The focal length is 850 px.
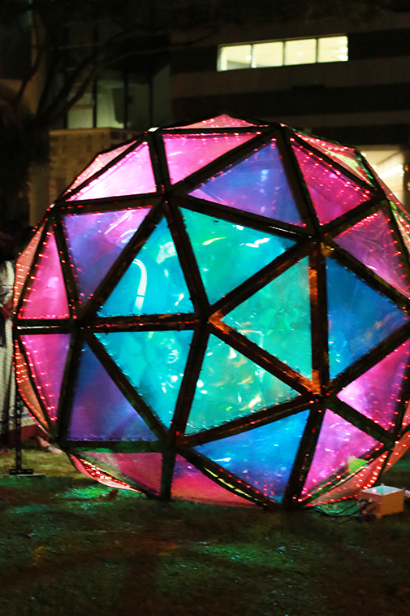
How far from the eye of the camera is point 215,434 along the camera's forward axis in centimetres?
477

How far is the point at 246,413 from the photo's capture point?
4776mm

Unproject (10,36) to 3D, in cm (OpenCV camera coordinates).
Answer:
(-689, -964, 2982)

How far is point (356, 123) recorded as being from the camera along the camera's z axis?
2584 cm

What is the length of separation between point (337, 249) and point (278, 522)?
1.61 m

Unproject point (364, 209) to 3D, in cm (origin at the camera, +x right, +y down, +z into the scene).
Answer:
(97, -60, 510)

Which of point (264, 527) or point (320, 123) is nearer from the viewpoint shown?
point (264, 527)

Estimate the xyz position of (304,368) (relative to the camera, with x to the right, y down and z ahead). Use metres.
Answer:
(0.56, 0.34, 4.75)

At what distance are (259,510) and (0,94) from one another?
26355 mm

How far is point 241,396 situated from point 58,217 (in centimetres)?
166

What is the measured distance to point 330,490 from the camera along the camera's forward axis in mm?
5114

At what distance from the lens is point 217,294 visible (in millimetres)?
4735

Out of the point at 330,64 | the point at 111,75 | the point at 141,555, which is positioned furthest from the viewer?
the point at 111,75

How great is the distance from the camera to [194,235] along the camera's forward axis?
483 cm

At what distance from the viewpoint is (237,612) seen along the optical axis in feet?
12.2

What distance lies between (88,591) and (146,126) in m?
30.0

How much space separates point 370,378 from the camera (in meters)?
4.98

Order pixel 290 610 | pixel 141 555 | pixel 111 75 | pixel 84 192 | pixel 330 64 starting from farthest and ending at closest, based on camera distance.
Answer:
1. pixel 111 75
2. pixel 330 64
3. pixel 84 192
4. pixel 141 555
5. pixel 290 610

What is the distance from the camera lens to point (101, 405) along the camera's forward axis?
505 cm

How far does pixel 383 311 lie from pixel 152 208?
1.49 metres

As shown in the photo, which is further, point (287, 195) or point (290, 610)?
point (287, 195)

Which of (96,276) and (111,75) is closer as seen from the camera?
(96,276)

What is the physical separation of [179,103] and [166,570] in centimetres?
2560
